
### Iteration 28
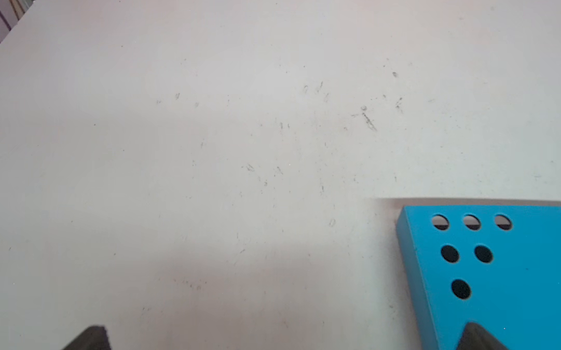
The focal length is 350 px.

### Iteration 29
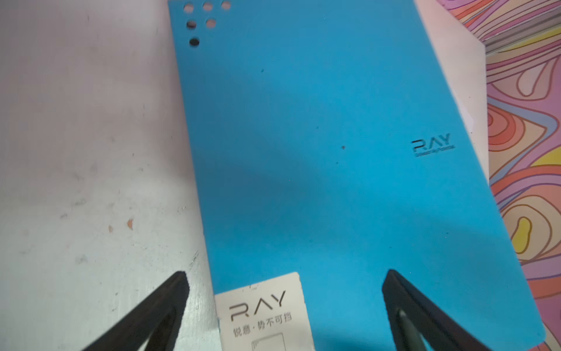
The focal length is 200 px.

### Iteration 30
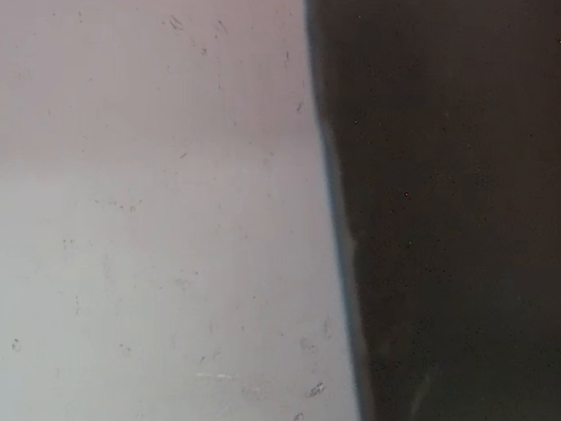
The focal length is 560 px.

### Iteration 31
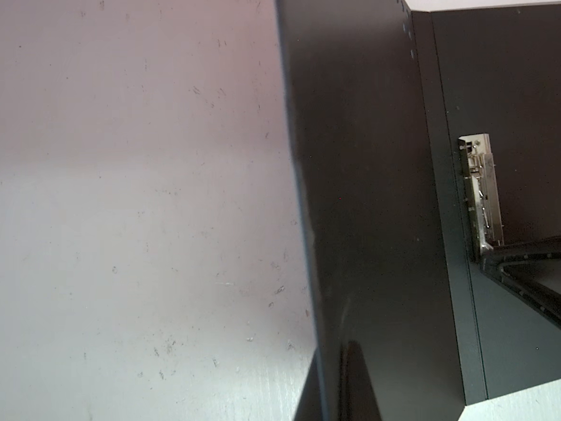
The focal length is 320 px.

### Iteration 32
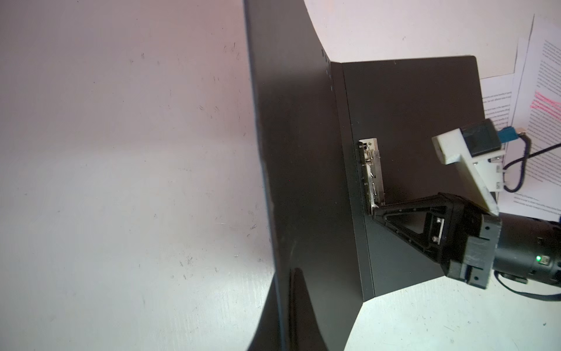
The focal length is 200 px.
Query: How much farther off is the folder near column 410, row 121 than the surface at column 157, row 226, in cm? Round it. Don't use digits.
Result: Six centimetres
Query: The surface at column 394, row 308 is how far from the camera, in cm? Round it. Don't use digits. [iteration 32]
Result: Twenty-eight centimetres
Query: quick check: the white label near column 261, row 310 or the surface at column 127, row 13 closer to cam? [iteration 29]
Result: The white label near column 261, row 310
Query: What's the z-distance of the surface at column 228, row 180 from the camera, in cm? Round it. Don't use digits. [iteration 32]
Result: Twenty-four centimetres
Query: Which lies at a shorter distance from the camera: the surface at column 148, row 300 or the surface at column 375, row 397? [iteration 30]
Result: The surface at column 375, row 397
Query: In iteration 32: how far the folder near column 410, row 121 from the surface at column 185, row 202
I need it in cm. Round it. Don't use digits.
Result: Thirty-three centimetres
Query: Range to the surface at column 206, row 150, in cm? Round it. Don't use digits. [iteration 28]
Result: Twenty-three centimetres
